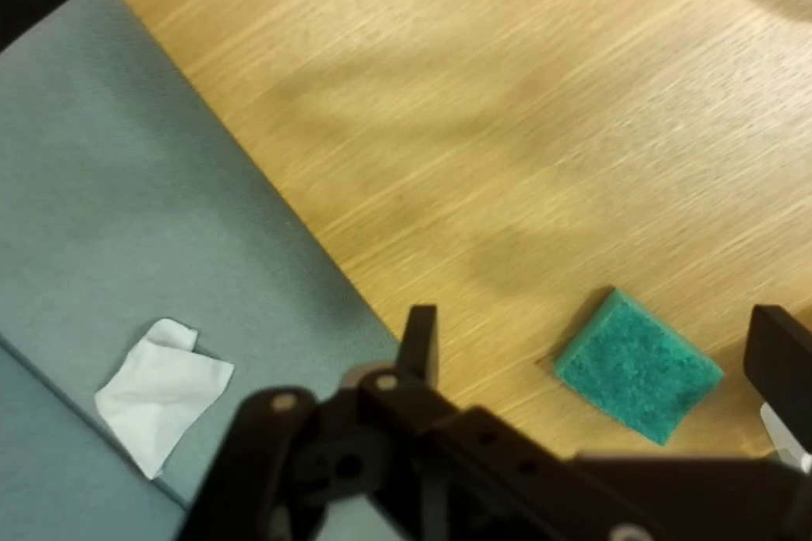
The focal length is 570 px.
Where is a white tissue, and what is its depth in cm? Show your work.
Position in the image: (163, 394)
Edges: (121, 365), (194, 422)
Size in pixels = sqrt((194 - 121)**2 + (422 - 365)**2) = 93 px
True size ~ 9.8 cm
Distance = focal length * true size / size in pixels = 570 * 9.8 / 93 = 60.1 cm
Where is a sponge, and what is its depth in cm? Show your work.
Position in the image: (639, 369)
Edges: (579, 326), (689, 411)
Size in pixels = sqrt((689 - 579)**2 + (411 - 326)**2) = 139 px
True size ~ 8.8 cm
Distance = focal length * true size / size in pixels = 570 * 8.8 / 139 = 36.1 cm
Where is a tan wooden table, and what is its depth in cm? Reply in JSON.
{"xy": [448, 175], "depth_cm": 31.0}
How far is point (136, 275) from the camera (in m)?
0.597
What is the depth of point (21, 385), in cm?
58.8
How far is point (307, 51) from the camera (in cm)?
28.8
